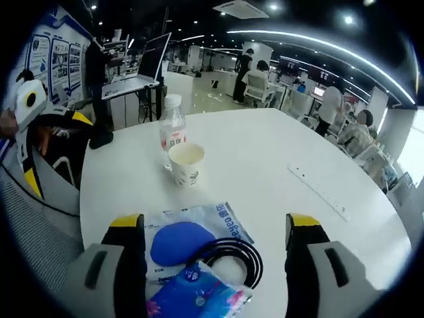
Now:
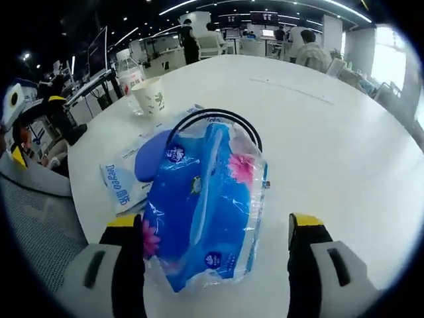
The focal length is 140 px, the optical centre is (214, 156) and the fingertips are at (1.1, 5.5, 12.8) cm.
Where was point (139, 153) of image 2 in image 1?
[159, 233]
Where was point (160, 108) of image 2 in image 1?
[191, 183]
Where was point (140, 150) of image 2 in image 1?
[161, 230]
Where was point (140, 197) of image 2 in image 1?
[152, 278]
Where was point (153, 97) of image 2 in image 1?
[188, 175]
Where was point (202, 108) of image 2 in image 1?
[231, 213]
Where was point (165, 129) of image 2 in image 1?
[190, 219]
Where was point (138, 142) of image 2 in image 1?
[160, 217]
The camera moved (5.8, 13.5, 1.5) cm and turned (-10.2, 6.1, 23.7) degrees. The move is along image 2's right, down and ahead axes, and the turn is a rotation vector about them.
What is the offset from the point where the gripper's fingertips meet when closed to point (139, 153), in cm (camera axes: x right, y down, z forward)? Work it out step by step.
Match in image 1: (159, 233)
Lens distortion: too large to triangulate
Depth by eye ≈ 20.0 cm
Right of the camera ≈ -11.9 cm
Down from the camera ≈ -0.5 cm
Offset = (right, down, depth) - fingertips = (-11.9, -0.5, 20.0) - (1.1, 5.5, 12.8) = (-13.0, -6.0, 7.2) cm
Would the fingertips close on that exact spot? no
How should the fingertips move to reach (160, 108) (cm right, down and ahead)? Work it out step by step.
Match in image 1: (191, 183)
Lens distortion: too large to triangulate
Depth by eye ≈ 28.3 cm
Right of the camera ≈ -12.0 cm
Down from the camera ≈ -10.5 cm
Offset = (right, down, depth) - fingertips = (-12.0, -10.5, 28.3) - (1.1, 5.5, 12.8) = (-13.1, -16.0, 15.5) cm
Would the fingertips close on that exact spot? no
